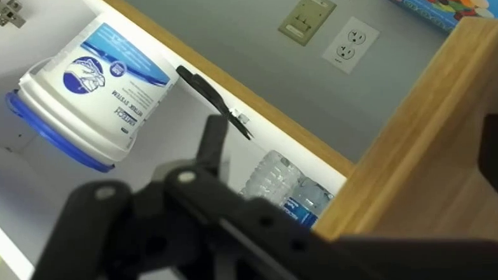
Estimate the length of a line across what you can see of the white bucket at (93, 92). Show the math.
Physical span ≈ 16.2 cm
Opposite edges: (55, 56), (144, 122)
Span in pixels = √((144 - 55)² + (122 - 56)²) = 111 px
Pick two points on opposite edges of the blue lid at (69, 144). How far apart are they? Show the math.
Physical span ≈ 18.0 cm
Opposite edges: (5, 95), (105, 172)
Span in pixels = √((105 - 5)² + (172 - 95)²) = 126 px
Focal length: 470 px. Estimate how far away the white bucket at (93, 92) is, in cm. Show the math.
Depth = focal length · physical span / span in pixels = 470 · 16.2 / 111 = 68.6 cm
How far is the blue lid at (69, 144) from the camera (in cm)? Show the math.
Depth = focal length · physical span / span in pixels = 470 · 18.0 / 126 = 67.1 cm
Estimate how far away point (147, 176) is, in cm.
86.1
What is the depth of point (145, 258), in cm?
11.4
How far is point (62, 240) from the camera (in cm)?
9.3
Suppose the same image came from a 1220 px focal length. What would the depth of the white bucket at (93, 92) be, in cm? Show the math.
Depth = focal length · physical span / span in pixels = 1220 · 16.2 / 111 = 178.1 cm
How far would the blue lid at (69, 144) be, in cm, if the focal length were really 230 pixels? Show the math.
Depth = focal length · physical span / span in pixels = 230 · 18.0 / 126 = 32.9 cm
